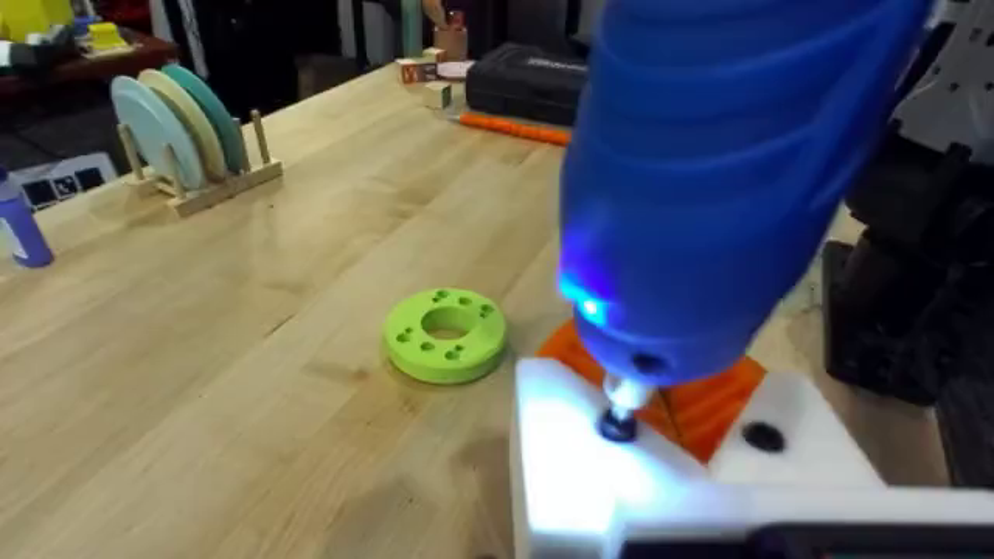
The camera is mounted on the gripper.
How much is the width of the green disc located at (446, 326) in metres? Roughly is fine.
0.09
